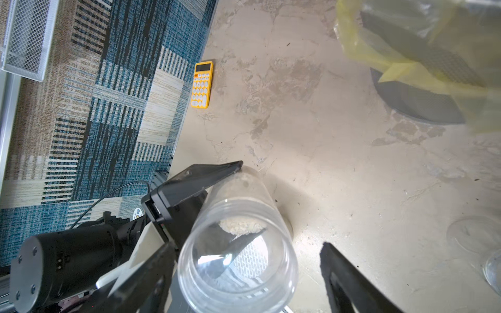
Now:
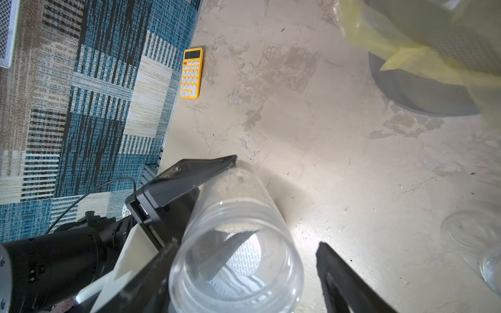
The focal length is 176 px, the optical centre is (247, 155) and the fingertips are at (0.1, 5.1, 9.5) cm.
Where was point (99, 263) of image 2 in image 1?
[115, 258]
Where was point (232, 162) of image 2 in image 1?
[238, 167]
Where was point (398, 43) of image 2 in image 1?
[391, 58]
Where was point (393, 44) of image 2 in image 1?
[387, 60]
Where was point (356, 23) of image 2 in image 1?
[354, 42]
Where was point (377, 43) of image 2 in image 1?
[373, 59]
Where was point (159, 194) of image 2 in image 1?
[171, 194]
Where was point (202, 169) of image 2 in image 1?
[210, 173]
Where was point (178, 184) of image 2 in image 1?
[188, 185]
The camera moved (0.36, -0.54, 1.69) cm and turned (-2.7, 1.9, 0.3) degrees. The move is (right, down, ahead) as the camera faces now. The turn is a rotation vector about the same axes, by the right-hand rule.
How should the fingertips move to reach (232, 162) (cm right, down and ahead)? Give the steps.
Same point in image 1: (238, 167)
Lens distortion: small
Without the rotation = (238, 167) rotated by (2.7, -1.9, -0.3) degrees = (232, 159)
Shift in y = 159 - 162 = -3 px, too small to triangulate
Estimated depth ~ 17.0 cm
Right of the camera = (x - centre x) * depth / focal length = (232 - 247) * 17.0 / 176 = -1.4 cm
Down from the camera = (y - centre y) * depth / focal length = (162 - 155) * 17.0 / 176 = 0.7 cm
Offset = (right, down, depth) - fingertips = (-1.4, 0.7, 17.0) - (0.1, 5.1, 9.5) = (-1.5, -4.4, 7.5) cm
Would the fingertips close on that exact spot? no
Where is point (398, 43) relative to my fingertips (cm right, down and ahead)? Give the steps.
Same point in image 1: (391, 58)
Lens distortion: small
Without the rotation = (391, 58) rotated by (2.7, -1.9, -0.3) degrees = (385, 49)
Shift in x = 385 - 398 = -13 px
Pixels from centre = 385 - 247 = 138 px
Depth = (focal length * move right - pixels from centre * move ahead) / shift = (176 * 0.36 - 138 * 1.69) / (-13) = (63.36 - 233.22) / (-13) = -169.86 / (-13) = 13.1 cm
Right of the camera ~ 11.3 cm
Down from the camera ~ -7.8 cm
Offset = (right, down, depth) - fingertips = (11.3, -7.8, 13.1) - (0.1, 5.1, 9.5) = (11.2, -12.9, 3.6) cm
Would the fingertips close on that exact spot? no
